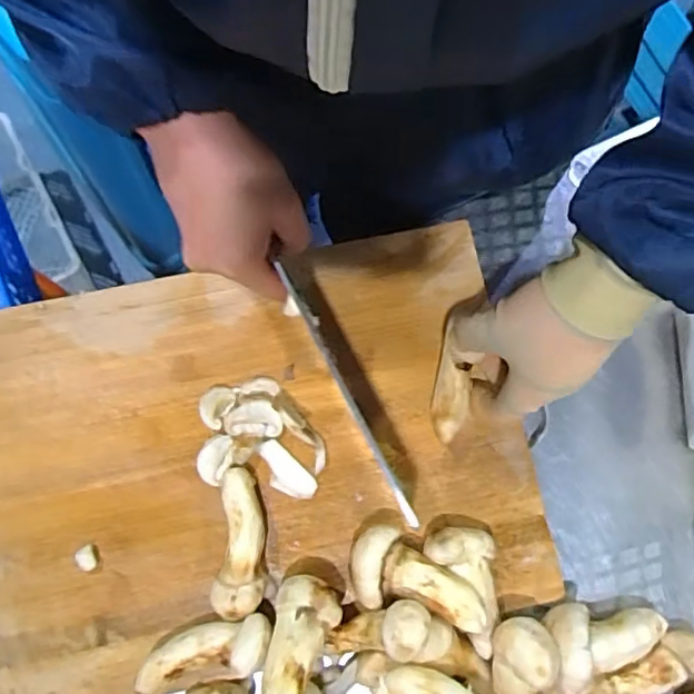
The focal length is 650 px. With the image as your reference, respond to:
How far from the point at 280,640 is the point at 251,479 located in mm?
103

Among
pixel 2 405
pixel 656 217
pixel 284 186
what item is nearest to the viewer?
pixel 656 217

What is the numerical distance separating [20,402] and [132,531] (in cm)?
12.1

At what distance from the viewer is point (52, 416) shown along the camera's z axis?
456mm

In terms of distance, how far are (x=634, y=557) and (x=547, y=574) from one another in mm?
71

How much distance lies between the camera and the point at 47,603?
0.430m

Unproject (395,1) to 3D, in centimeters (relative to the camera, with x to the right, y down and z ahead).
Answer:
(1.3, -9.4, 17.8)

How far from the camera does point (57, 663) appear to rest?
0.423 meters

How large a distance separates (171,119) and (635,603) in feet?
1.412

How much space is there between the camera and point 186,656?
0.399 m

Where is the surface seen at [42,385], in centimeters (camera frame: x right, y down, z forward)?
(-21.2, 2.7, 46.0)

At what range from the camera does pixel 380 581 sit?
403mm

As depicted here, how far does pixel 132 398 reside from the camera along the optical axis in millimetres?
456

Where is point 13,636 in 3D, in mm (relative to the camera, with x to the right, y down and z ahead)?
(-217, 189, 427)

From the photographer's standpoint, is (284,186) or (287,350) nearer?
(284,186)

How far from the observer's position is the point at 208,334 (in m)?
0.467

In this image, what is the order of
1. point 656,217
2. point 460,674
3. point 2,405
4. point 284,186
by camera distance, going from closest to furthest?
point 656,217, point 284,186, point 460,674, point 2,405

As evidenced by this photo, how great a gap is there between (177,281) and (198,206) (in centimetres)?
13.8

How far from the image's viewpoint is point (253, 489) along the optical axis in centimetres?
43.2

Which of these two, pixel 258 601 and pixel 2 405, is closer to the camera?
pixel 258 601

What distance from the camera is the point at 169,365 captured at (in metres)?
0.462

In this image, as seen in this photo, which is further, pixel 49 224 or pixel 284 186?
pixel 49 224

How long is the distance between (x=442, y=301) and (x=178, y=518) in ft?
0.788
